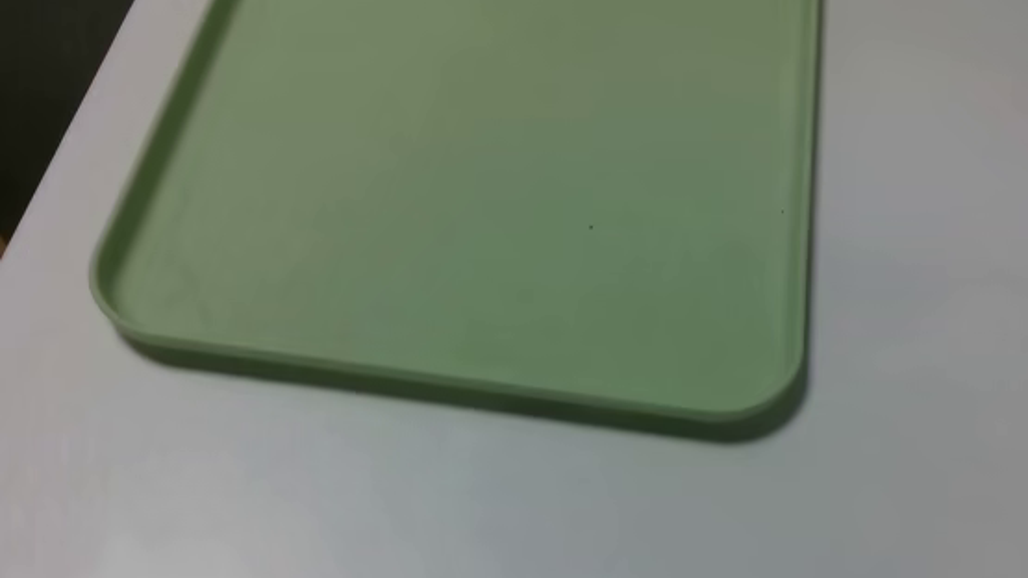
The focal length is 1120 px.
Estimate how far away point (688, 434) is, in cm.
40.5
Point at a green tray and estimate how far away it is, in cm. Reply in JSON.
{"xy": [502, 169], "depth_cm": 46.5}
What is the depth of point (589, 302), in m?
0.43
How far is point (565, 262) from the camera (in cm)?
44.1
